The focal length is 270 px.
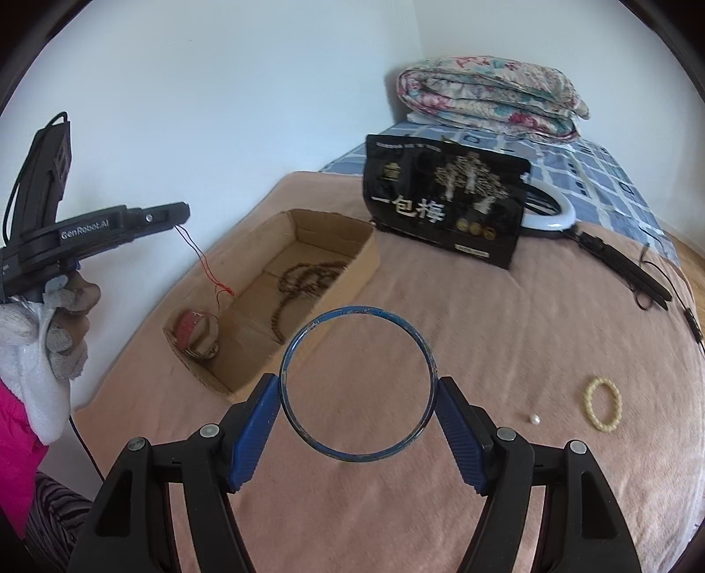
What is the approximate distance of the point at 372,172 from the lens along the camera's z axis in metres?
0.364

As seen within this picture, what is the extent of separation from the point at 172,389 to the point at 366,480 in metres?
0.273

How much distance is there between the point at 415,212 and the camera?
359 millimetres

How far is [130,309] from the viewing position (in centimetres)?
37.2

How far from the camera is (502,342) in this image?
0.855ft

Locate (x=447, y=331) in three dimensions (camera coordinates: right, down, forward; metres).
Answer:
(0.102, 0.028, 0.283)

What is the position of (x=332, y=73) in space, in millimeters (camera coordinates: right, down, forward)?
(-64, -680, 572)

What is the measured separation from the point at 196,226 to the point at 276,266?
0.224 meters

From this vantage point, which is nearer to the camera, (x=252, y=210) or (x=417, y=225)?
(x=417, y=225)

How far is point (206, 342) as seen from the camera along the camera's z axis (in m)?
0.302

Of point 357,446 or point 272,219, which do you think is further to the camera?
point 272,219

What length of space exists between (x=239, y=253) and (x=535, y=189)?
1.921 feet

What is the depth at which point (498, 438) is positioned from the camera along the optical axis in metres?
0.066

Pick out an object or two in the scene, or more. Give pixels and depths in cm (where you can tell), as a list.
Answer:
- folded floral quilt [489, 97]: 67.3 cm
- box [352, 264]: 28.5 cm
- cream bead bracelet [602, 403]
- blue bangle [358, 456]
- red-and-white bracelet [193, 329]
- loose pearl [535, 418]: 19.7 cm

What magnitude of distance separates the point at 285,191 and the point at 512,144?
75.2cm

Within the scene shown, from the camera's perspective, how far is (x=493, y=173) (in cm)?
26.7

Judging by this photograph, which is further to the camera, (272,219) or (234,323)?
(272,219)

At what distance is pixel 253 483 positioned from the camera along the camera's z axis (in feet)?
0.688
